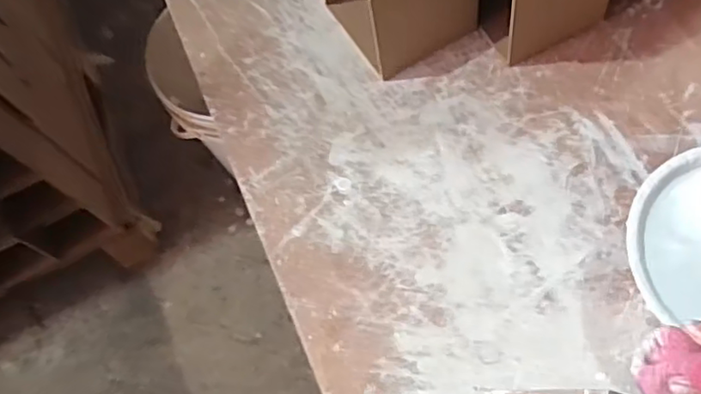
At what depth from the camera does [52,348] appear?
1.30 m

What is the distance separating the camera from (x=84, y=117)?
51.10 inches

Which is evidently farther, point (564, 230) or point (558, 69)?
point (558, 69)

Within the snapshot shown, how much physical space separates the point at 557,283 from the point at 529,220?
0.06m

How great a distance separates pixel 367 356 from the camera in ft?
1.59

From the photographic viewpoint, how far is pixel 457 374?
46.6 cm

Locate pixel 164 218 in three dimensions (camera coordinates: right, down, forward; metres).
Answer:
(-0.403, 0.047, 1.485)

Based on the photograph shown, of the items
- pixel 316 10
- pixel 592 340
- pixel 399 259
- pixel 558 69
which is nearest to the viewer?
pixel 592 340

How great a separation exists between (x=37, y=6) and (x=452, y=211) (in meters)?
1.13

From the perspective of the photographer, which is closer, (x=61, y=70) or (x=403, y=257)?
(x=403, y=257)

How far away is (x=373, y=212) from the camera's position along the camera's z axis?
0.53 meters

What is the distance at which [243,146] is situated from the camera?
0.58 meters

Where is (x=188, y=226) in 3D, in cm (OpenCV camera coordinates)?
(-36.0, 6.6, 152.1)

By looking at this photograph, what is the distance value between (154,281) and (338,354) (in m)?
0.90

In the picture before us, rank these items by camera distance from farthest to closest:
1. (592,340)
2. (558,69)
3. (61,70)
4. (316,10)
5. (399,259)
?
1. (61,70)
2. (316,10)
3. (558,69)
4. (399,259)
5. (592,340)

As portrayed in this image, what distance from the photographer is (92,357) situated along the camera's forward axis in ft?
4.39

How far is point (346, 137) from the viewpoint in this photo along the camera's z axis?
0.57 m

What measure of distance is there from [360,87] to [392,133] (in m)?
0.06

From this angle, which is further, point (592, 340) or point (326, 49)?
point (326, 49)

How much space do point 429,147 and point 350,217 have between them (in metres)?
0.10

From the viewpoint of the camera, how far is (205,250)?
1348mm

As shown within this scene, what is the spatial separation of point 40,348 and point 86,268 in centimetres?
18.3

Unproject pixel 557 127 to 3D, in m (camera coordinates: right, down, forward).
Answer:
(0.187, -0.062, 0.544)
